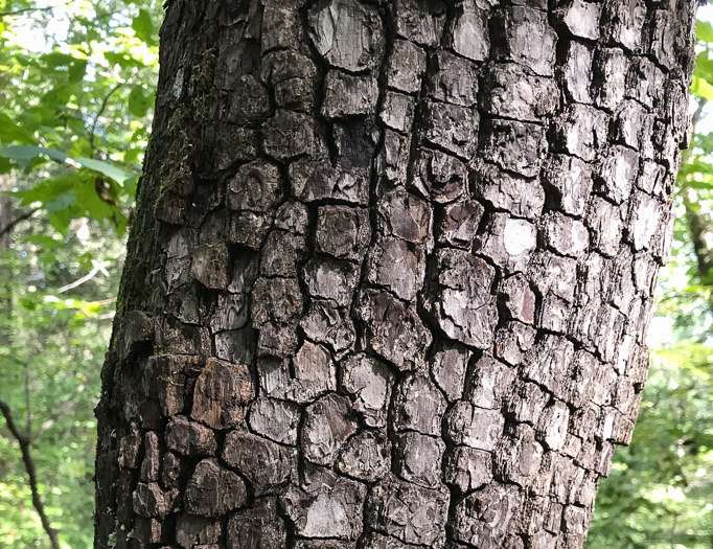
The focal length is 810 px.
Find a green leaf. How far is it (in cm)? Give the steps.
Pixel: (107, 169)
Edges: (74, 158), (135, 177)
Size in the image = √((135 - 74)² + (177 - 158)²) = 64 px
Actual size ≈ 5.0 cm
Depth = focal length × actual size / size in the image = 810 × 5.0 / 64 = 63.3 cm
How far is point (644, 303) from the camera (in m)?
0.446
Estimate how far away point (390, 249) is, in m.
0.401
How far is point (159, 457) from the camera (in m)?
0.407
